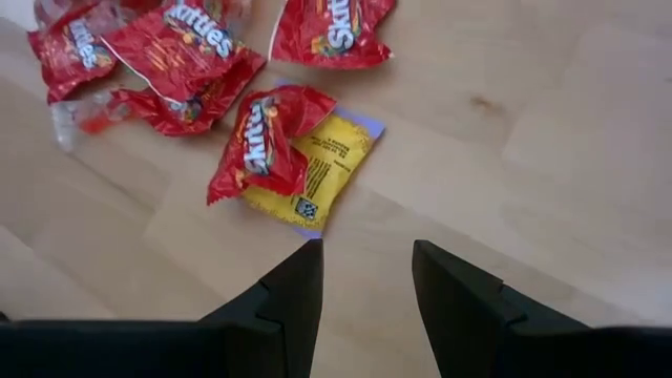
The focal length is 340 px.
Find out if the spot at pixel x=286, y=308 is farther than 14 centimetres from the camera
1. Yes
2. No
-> 2
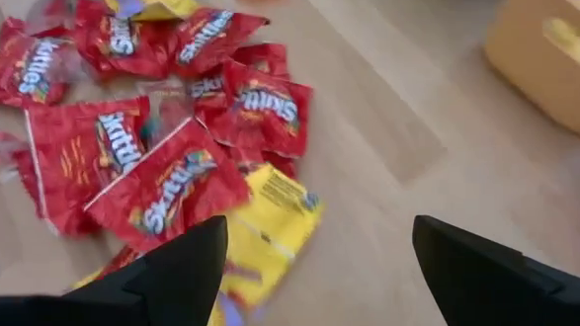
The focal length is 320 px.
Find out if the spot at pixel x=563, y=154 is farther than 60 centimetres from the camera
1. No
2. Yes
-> 1
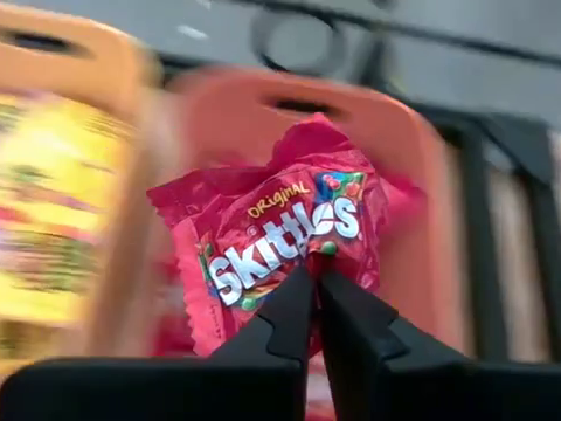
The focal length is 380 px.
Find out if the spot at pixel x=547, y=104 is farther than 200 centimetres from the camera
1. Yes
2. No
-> 2
